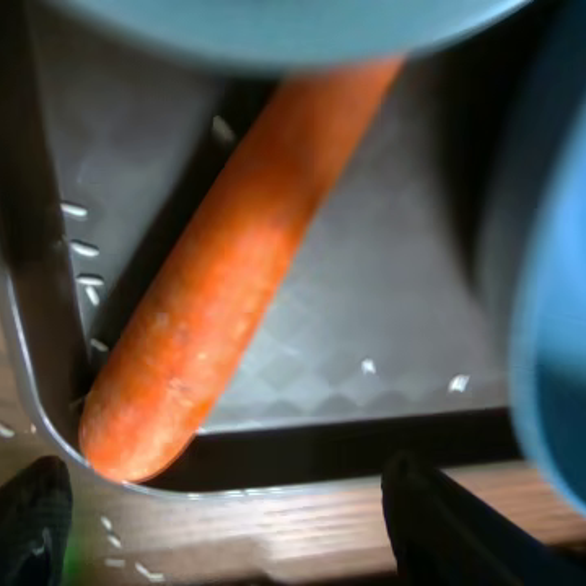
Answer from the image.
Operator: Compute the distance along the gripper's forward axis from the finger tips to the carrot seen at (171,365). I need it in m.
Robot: The carrot seen at (171,365) is 0.03 m ahead.
